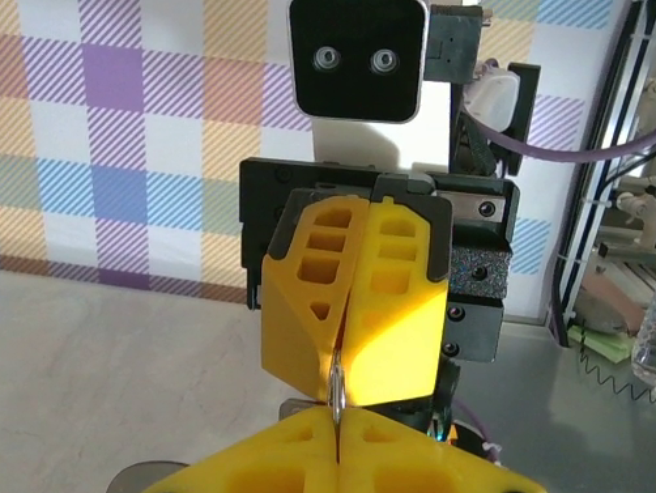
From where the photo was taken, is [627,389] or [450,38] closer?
[450,38]

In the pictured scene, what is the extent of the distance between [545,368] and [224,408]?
0.43 metres

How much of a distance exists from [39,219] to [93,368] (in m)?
0.36

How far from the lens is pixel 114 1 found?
27.60 inches

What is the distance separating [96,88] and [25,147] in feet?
0.52

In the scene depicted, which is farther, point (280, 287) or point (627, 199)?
point (627, 199)

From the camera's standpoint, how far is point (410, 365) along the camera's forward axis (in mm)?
126

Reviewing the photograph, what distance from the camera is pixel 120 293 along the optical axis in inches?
29.99

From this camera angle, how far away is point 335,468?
0.07m

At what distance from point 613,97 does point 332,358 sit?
67.9cm

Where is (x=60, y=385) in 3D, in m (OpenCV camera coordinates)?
(-0.296, 0.153, 0.568)

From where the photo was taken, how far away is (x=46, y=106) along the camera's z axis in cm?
76.8

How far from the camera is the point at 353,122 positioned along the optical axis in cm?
18.5

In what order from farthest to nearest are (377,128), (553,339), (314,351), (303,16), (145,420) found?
(553,339)
(145,420)
(377,128)
(303,16)
(314,351)

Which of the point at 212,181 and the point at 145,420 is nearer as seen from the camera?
the point at 145,420

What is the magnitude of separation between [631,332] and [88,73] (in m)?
0.88

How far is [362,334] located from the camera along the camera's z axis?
0.387ft

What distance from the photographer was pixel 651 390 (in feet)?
2.15

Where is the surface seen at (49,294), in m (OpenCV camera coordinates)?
(-0.401, 0.070, 0.738)

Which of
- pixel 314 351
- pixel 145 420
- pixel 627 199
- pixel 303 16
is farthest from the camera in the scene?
pixel 627 199

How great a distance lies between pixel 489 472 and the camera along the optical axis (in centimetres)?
6.8

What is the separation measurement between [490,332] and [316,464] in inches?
5.14

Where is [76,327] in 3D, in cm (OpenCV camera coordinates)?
(-32.8, 10.6, 66.9)
